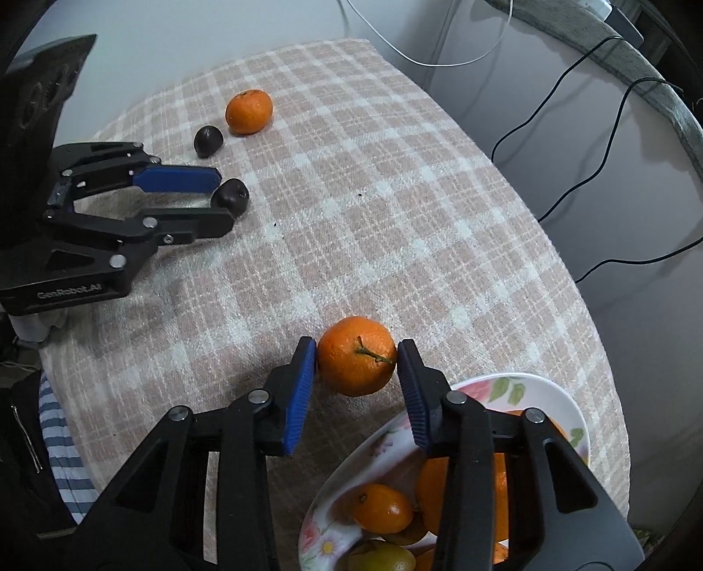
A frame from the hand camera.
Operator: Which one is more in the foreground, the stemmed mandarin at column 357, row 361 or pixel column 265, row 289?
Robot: The stemmed mandarin at column 357, row 361.
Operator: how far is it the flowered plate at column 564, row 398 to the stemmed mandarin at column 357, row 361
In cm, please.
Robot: Approximately 12.2 cm.
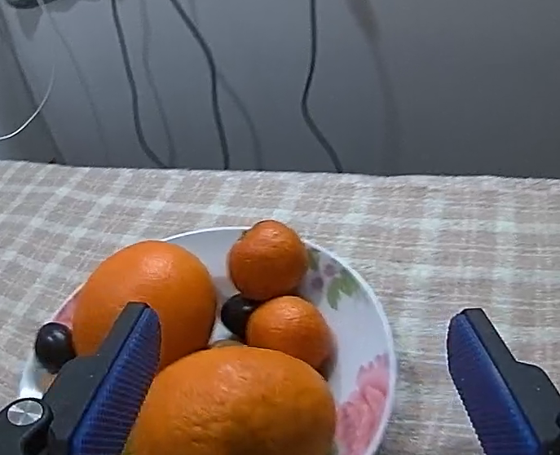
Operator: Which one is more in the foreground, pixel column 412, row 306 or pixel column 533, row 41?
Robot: Pixel column 412, row 306.
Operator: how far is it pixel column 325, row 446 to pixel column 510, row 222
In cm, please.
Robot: Approximately 19.0 cm.
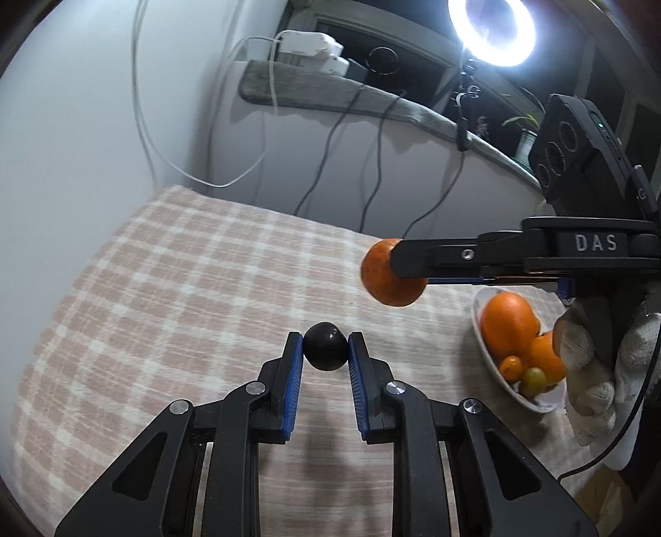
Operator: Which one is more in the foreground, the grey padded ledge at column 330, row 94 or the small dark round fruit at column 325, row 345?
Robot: The small dark round fruit.
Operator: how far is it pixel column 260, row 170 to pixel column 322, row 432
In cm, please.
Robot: Approximately 45.7 cm.
